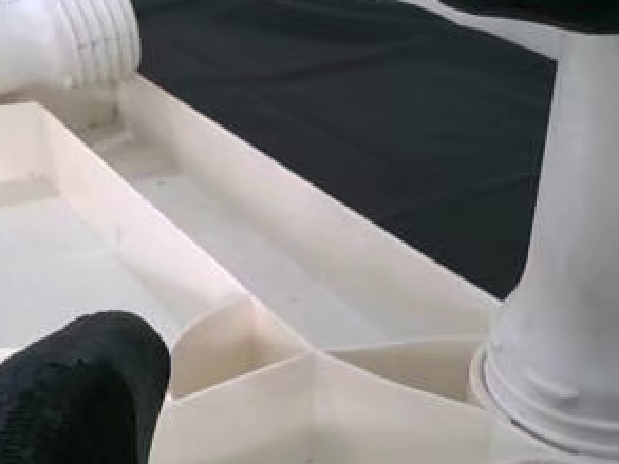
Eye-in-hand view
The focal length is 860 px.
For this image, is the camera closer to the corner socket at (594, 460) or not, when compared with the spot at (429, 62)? yes
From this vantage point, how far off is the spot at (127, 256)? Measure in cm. about 29.9 cm
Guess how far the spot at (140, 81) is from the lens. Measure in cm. about 38.4 cm
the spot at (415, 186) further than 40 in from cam no
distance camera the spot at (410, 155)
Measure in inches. about 15.7 in
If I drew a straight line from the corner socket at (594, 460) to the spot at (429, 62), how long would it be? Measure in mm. about 398 mm
